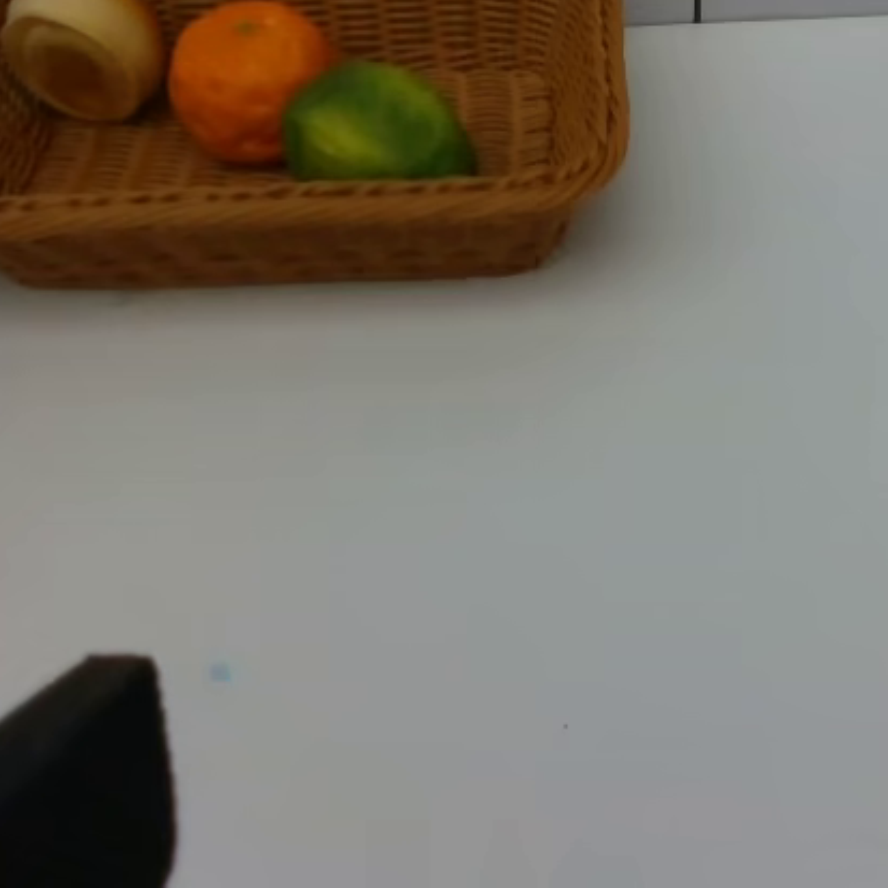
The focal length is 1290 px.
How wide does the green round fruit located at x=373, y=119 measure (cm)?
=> ~6.8cm
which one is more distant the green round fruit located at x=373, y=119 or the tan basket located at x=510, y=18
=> The tan basket
